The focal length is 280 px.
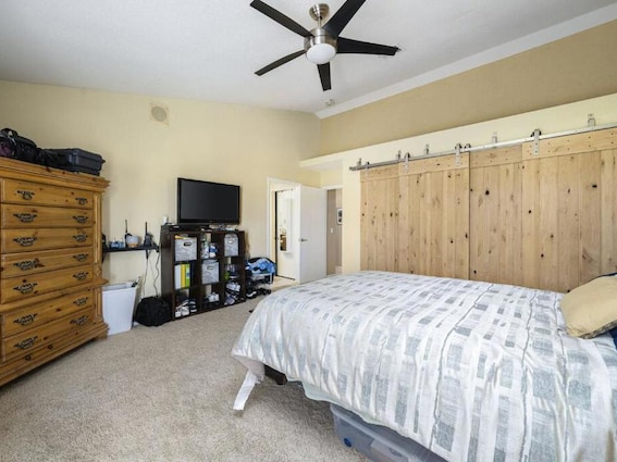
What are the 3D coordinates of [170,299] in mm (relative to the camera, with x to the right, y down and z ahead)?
(-1660, 822, 3299)

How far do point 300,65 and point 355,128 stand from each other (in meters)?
1.77

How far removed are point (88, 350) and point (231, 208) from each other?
88.9 inches

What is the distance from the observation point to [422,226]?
3490 millimetres

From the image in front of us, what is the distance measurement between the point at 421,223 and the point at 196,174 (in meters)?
3.04

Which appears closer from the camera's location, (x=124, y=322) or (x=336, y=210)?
(x=124, y=322)

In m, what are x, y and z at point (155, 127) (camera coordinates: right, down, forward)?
(-1.91, -1.29, 3.42)

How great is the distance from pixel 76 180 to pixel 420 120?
397 cm

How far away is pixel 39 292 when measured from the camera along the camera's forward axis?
2098 millimetres

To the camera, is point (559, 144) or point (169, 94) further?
point (169, 94)

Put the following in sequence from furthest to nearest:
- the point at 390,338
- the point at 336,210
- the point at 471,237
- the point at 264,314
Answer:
1. the point at 336,210
2. the point at 471,237
3. the point at 264,314
4. the point at 390,338

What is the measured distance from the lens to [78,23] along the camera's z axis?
2.00 m

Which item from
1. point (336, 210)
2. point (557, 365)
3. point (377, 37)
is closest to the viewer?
point (557, 365)

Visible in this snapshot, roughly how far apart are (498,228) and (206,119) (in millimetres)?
3873

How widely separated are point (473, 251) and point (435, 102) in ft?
6.52

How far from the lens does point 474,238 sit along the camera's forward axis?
316cm

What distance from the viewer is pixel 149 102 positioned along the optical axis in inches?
132

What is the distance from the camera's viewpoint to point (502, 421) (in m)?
0.92

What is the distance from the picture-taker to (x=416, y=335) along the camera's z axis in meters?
1.20

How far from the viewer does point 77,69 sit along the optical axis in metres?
2.54

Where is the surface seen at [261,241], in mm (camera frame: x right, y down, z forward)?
(-775, 180, 4558)

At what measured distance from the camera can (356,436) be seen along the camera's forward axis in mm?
1380

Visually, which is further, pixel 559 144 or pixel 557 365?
pixel 559 144
